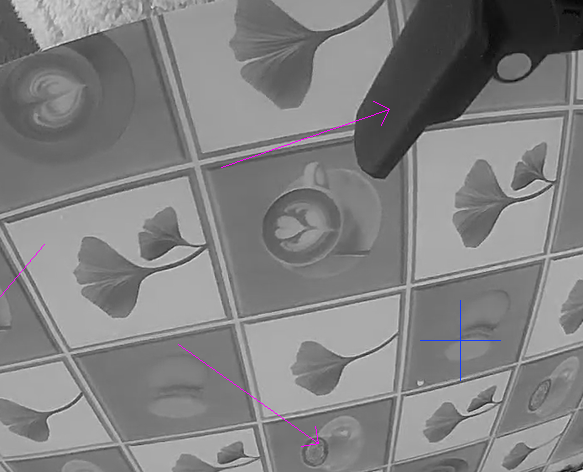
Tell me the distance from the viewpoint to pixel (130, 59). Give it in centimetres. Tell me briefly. The depth of pixel (130, 59) is 19.4 cm.
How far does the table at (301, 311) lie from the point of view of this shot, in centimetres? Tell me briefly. Looking through the camera, the table at (301, 311) is about 28.7 cm away.
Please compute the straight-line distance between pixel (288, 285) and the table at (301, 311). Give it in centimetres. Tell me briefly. Pixel (288, 285) and the table at (301, 311) are 2.1 cm apart.
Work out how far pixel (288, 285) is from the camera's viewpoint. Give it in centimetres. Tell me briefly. The z-distance from the camera to pixel (288, 285) is 27.5 cm.
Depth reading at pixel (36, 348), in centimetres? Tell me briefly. Pixel (36, 348) sits 26.4 cm from the camera.
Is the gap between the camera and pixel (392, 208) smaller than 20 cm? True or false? false
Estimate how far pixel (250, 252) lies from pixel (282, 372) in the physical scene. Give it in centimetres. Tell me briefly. A string stretched from pixel (282, 372) to pixel (250, 252) would measure 9.5 cm.
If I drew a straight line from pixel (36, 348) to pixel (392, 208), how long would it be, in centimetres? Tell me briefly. A straight line from pixel (36, 348) to pixel (392, 208) would be 21.2 cm long.
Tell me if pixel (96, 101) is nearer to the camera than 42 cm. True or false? true
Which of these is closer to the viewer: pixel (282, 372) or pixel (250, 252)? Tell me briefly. Looking at pixel (282, 372) and pixel (250, 252), what sits nearer the lens is pixel (250, 252).
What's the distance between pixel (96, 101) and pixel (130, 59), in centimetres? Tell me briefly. Going straight from pixel (96, 101) to pixel (130, 59) covers 2.4 cm.
